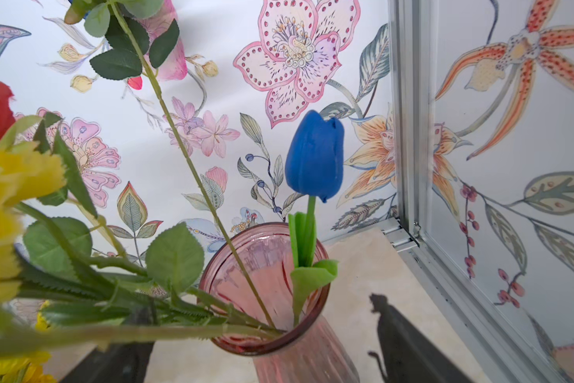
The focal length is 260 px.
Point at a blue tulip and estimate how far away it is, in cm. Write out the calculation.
Position in the image: (315, 153)
Edges: (290, 147), (343, 164)
Size in the image = √((343 − 290)² + (164 − 147)²) = 56 px
Actual size ≈ 3.0 cm
Depth = focal length × actual size ÷ size in the image = 260 × 3.0 ÷ 56 = 13.9 cm
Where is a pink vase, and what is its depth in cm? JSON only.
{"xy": [307, 375], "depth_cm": 20.3}
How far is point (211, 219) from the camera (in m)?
0.44
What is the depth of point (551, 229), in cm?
24.6
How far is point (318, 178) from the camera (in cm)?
13.8
